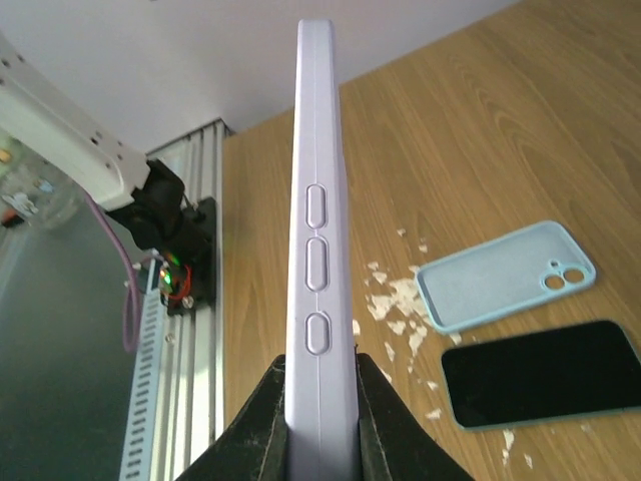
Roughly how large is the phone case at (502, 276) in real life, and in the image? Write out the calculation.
True span: about 15.0 cm
Edges: (426, 304), (580, 249)
Span in pixels = sqrt((580 - 426)^2 + (304 - 249)^2) = 164 px
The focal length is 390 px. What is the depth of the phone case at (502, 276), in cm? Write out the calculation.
Distance from the camera = focal length * true span / span in pixels = 390 * 15.0 / 164 = 35.7 cm
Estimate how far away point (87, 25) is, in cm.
60.2
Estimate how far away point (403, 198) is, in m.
0.484
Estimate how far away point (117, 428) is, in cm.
45.2
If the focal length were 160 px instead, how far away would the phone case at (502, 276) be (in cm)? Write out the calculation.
Distance from the camera = focal length * true span / span in pixels = 160 * 15.0 / 164 = 14.6 cm
